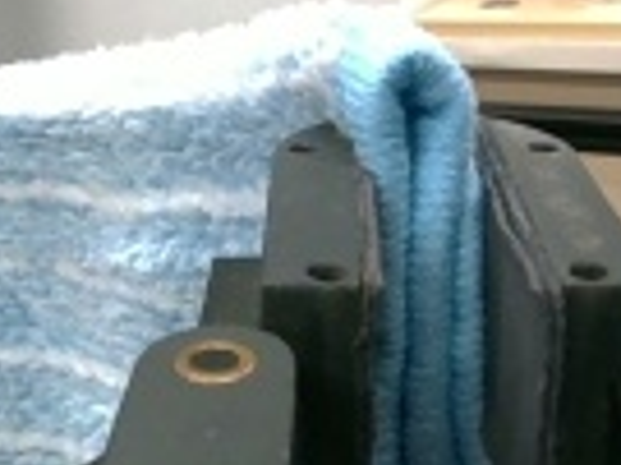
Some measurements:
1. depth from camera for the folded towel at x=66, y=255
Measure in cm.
roughly 16.3 centimeters
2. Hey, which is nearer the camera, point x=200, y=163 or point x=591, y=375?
point x=591, y=375
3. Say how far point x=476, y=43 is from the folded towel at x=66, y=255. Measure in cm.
roughly 123.6 centimeters
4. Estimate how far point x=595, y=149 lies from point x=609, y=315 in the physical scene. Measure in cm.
roughly 97.4 centimeters
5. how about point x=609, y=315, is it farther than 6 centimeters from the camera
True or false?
true
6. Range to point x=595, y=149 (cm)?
roughly 100.4 centimeters
